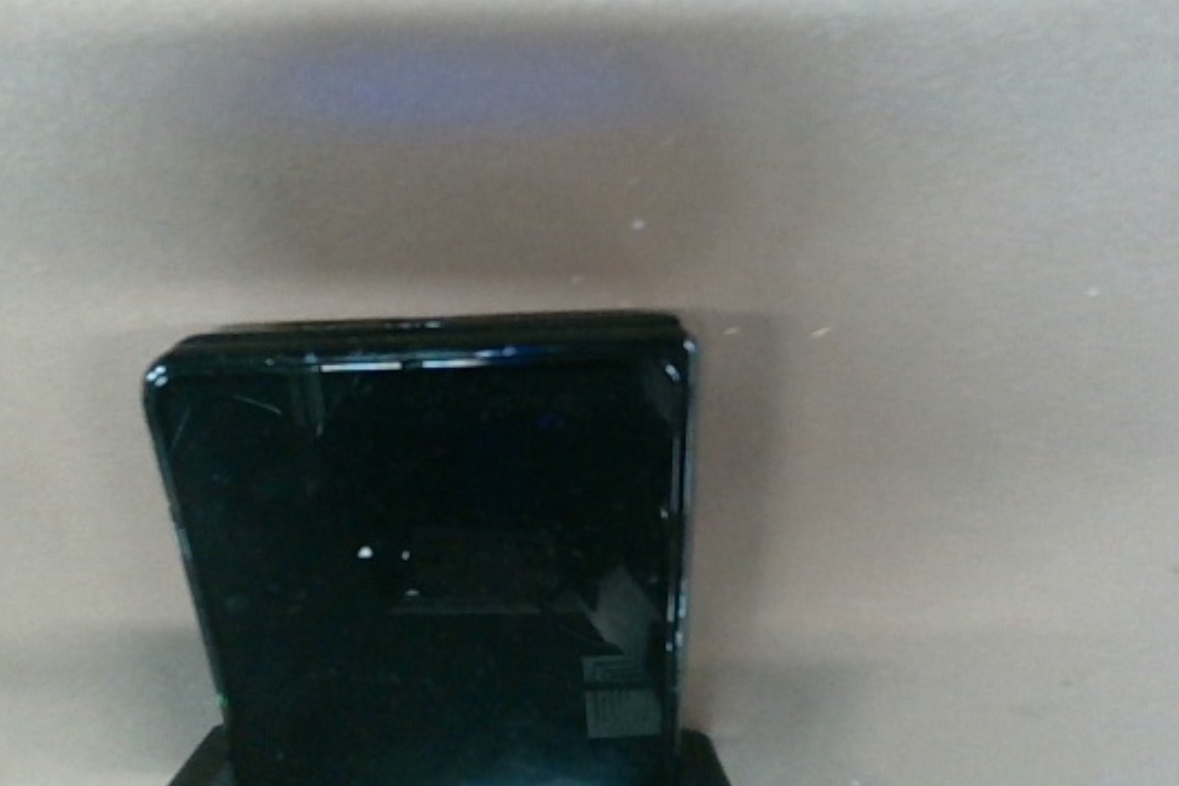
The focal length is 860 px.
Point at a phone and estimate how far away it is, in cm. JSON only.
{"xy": [428, 510], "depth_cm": 11.0}
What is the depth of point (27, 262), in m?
0.12
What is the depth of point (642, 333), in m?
0.10
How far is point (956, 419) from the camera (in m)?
0.12
